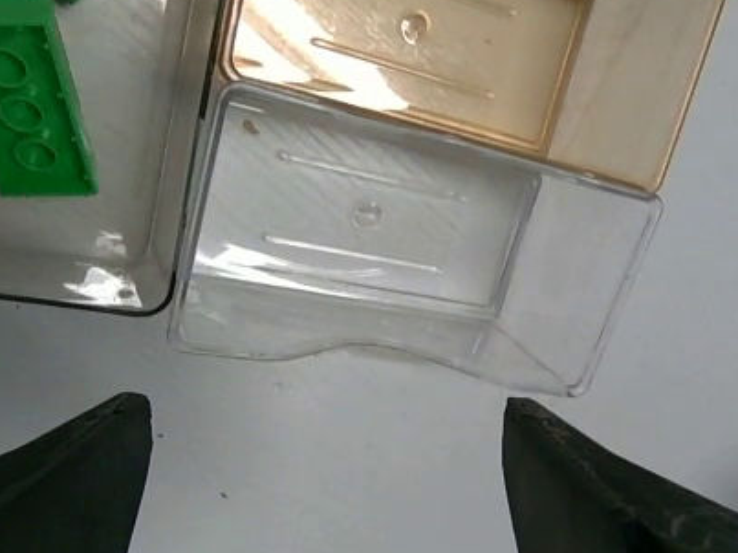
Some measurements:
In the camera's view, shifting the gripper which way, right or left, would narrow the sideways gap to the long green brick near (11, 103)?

left

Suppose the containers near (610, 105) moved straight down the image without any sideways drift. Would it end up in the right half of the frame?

yes

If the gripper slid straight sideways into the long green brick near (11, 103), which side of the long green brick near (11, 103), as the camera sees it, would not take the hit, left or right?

left

